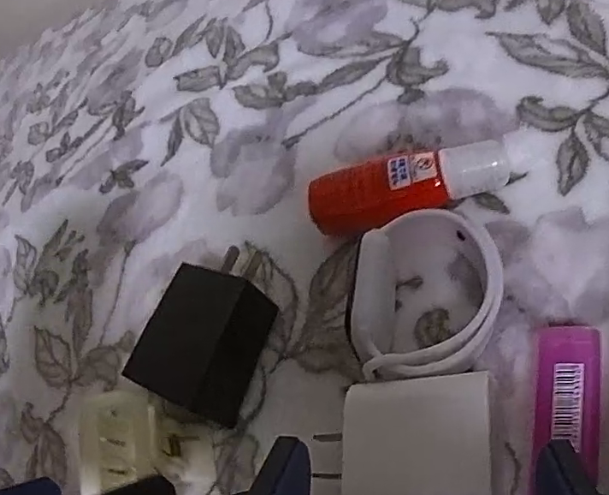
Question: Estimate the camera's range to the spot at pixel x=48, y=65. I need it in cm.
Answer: 54.2 centimeters or so.

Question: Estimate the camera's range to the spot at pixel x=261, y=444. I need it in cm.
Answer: 17.9 centimeters or so.

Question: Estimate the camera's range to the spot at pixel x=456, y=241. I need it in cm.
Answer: 17.6 centimeters or so.

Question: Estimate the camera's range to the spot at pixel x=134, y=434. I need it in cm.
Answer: 17.2 centimeters or so.

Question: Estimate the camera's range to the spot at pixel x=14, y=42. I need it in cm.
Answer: 71.8 centimeters or so.

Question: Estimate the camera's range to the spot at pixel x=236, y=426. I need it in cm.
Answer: 18.8 centimeters or so.

